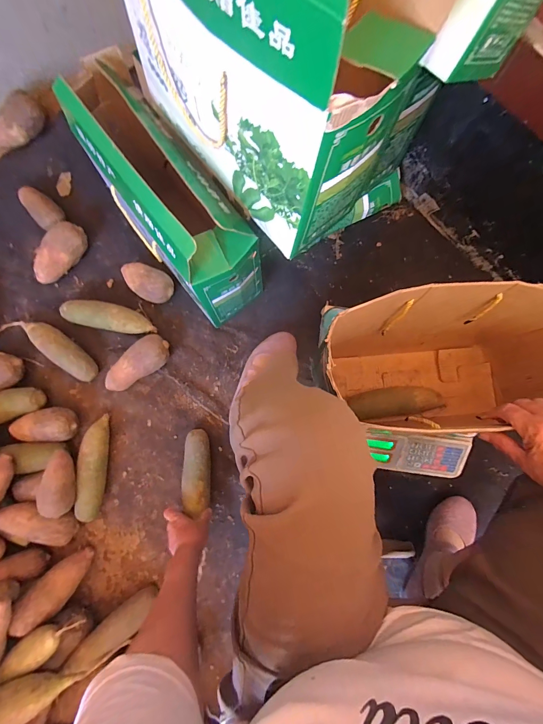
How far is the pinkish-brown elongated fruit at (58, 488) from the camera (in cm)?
64.7
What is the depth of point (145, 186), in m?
0.565
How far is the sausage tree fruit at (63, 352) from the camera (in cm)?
72.8
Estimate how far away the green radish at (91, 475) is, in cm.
69.8
